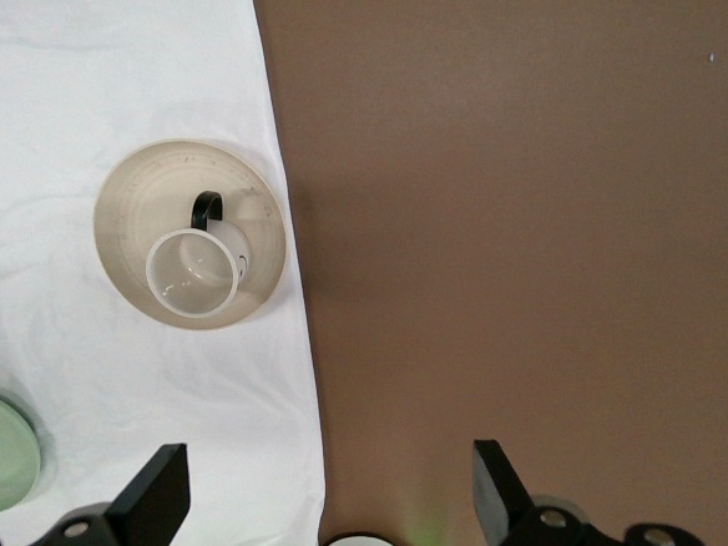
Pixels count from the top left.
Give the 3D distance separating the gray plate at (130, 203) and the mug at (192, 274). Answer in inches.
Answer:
Around 4.3 inches.
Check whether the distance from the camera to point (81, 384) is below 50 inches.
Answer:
yes
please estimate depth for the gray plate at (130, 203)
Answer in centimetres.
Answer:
Maybe 56.2 centimetres.
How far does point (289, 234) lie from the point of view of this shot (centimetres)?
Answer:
About 57.2 centimetres.
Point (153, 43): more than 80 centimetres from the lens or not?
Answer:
no
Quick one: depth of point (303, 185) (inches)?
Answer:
Point (303, 185) sits about 22.3 inches away.
